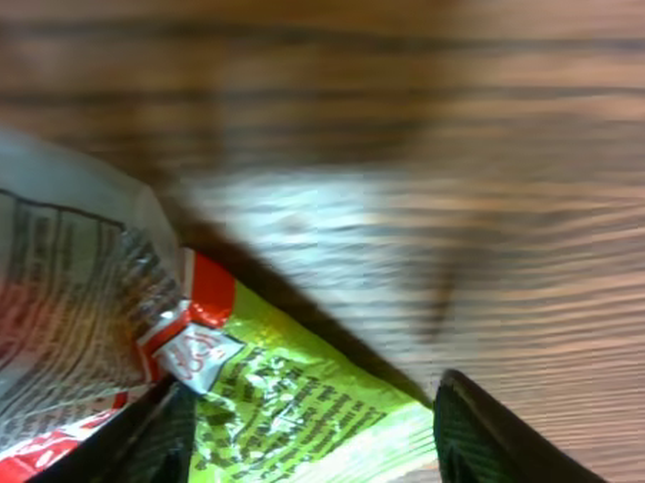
Input: Robot, how far forward along the approach axis is the green snack packet near column 303, row 420 from your fingertips?
Output: 0.2 inches.
Input: I need to point straight at the green snack packet near column 303, row 420. How much left/right, how much up/down?
Output: Shift it 0.1 inches to the left and 0.5 inches down.
